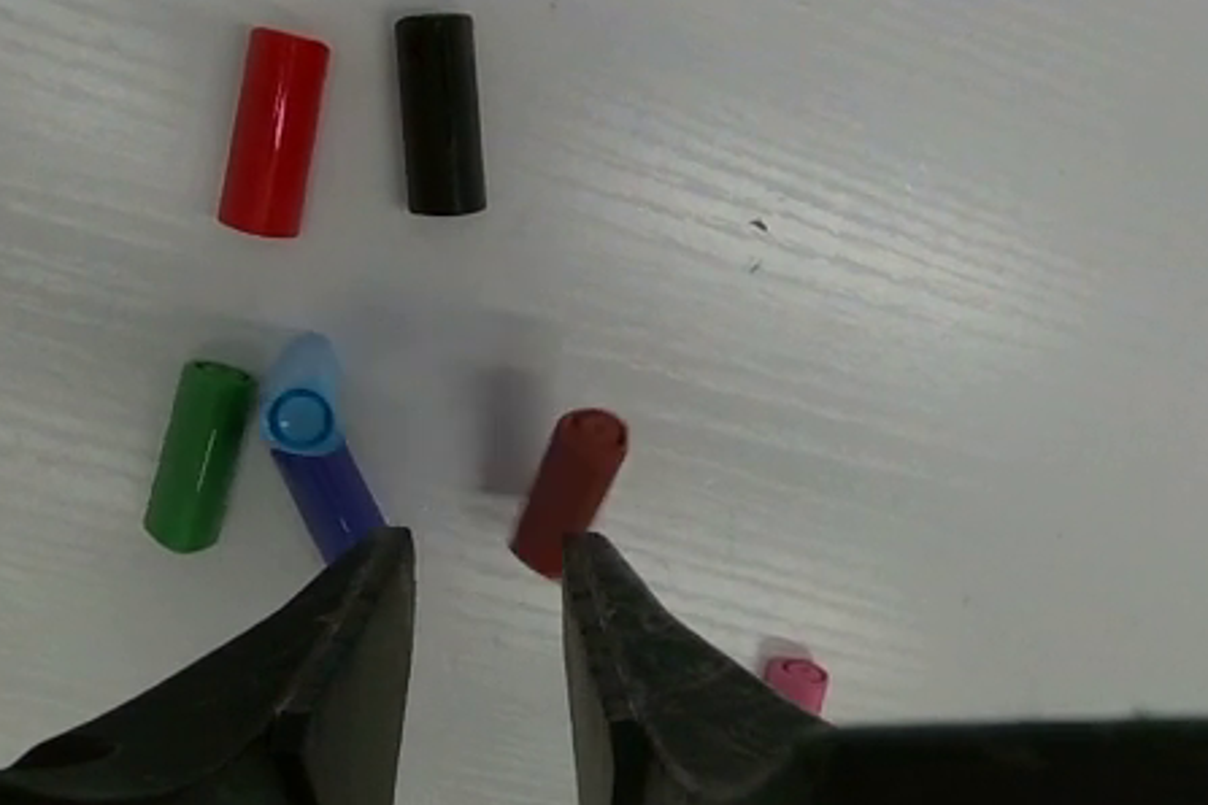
Calculate the distance from the brown cap at (568,492) to the red cap at (274,131). (in centimeters) Reply in plain English. -> The red cap at (274,131) lies at a distance from the brown cap at (568,492) of about 7.8 centimeters.
How big is the red cap at (274,131) along its longest side, in centimeters? Reply in plain English. -> The estimate for the length of the red cap at (274,131) is 3.0 centimeters.
Along the viewing direction, how far away is the green cap at (201,457), in centimeters? Reply in plain English. -> The depth of the green cap at (201,457) is 17.1 centimeters.
how wide the red cap at (274,131) is, in centimeters? Reply in plain English. -> Edge to edge, the red cap at (274,131) spans 1.2 centimeters.
How far is the black cap at (436,109) from me, looking through this camera, in centimeters? Reply in plain English. -> The distance from the camera to the black cap at (436,109) is 16.3 centimeters.
Distance, the blue cap at (320,465) to the black cap at (436,109), in centimeters? Reply in plain English. -> Between the blue cap at (320,465) and the black cap at (436,109), the distance is 6.1 centimeters.
What would you say the width of the green cap at (201,457) is, in centimeters? Reply in plain English. -> The green cap at (201,457) is roughly 1.2 centimeters across.
